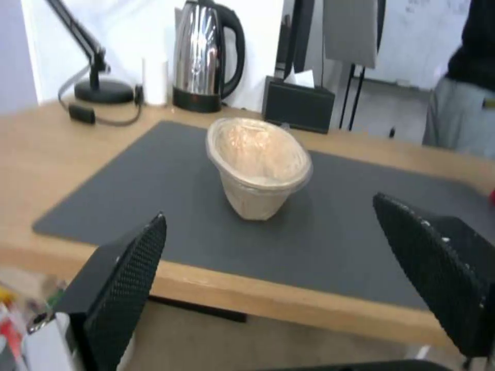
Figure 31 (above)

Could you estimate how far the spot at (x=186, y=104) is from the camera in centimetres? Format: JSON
{"value_cm": 68.1}
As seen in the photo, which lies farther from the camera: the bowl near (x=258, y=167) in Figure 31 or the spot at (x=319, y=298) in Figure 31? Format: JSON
{"value": "bowl near (x=258, y=167) in Figure 31"}
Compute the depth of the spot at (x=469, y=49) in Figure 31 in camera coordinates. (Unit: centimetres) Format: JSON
{"value_cm": 97.5}
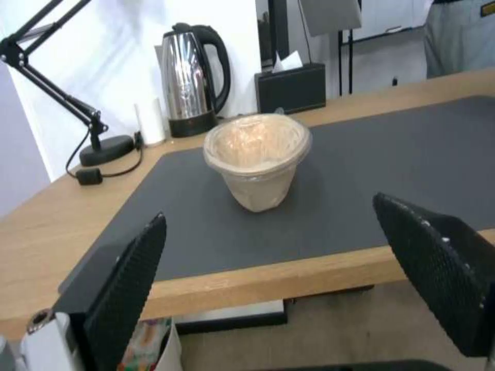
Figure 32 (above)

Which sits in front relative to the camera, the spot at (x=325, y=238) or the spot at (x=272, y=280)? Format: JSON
{"value": "spot at (x=272, y=280)"}
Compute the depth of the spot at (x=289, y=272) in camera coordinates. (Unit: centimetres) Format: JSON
{"value_cm": 22.3}
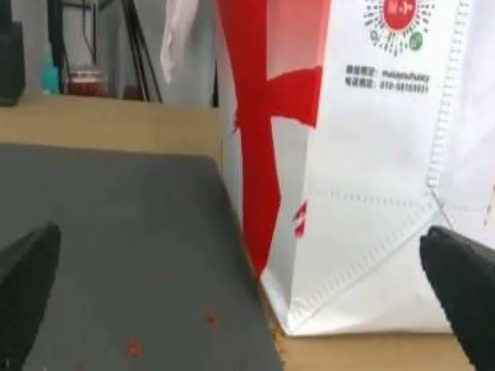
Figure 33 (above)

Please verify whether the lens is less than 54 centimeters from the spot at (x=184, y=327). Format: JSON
{"value": true}
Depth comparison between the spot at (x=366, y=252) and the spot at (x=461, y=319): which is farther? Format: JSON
{"value": "spot at (x=366, y=252)"}
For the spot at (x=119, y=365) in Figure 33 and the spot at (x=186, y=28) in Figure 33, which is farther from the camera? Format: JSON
{"value": "spot at (x=186, y=28) in Figure 33"}
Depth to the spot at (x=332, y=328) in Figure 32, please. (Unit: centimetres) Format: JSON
{"value_cm": 109.6}
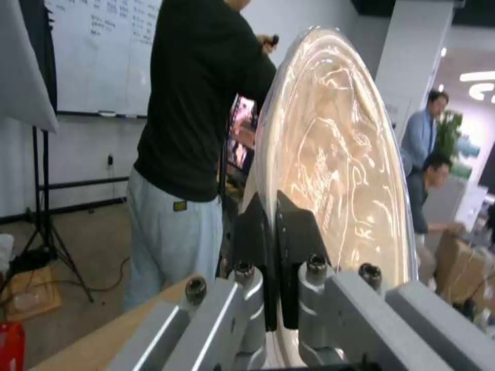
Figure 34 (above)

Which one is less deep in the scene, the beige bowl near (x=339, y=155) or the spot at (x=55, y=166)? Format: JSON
{"value": "beige bowl near (x=339, y=155)"}
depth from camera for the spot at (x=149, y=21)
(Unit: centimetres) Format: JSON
{"value_cm": 206.7}
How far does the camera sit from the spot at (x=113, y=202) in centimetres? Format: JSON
{"value_cm": 248.4}
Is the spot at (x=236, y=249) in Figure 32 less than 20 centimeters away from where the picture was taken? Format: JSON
{"value": false}
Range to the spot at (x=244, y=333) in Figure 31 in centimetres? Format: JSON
{"value_cm": 112.0}
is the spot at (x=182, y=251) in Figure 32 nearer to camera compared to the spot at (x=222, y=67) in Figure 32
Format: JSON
{"value": true}
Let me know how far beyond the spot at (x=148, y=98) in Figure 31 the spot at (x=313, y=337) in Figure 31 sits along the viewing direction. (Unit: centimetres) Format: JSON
{"value_cm": 51.6}
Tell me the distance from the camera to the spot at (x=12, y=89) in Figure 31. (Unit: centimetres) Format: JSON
{"value_cm": 78.4}
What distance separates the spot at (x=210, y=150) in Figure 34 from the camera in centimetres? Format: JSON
{"value_cm": 92.2}
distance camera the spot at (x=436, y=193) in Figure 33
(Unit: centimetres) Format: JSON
{"value_cm": 31.8}
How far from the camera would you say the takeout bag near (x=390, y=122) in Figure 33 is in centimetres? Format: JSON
{"value_cm": 30.3}
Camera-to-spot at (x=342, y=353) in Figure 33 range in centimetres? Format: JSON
{"value_cm": 32.9}
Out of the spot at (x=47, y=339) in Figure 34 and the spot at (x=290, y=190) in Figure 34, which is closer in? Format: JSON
{"value": "spot at (x=290, y=190) in Figure 34"}
